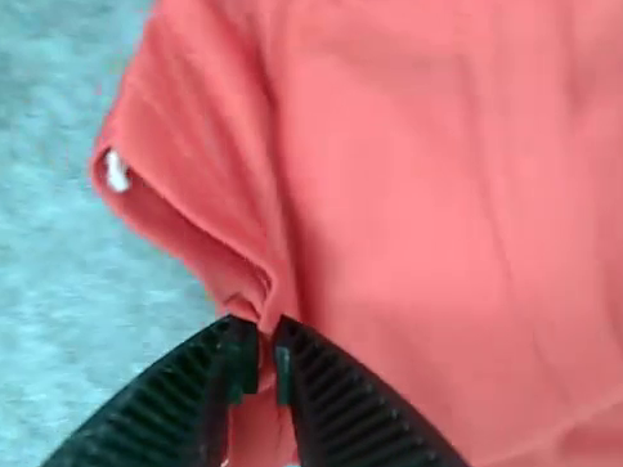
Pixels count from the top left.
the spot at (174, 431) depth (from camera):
3.6in
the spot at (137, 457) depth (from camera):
3.4in
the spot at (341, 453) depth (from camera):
3.6in
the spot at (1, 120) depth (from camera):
5.5in
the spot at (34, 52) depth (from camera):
5.2in
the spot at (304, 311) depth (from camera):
5.9in
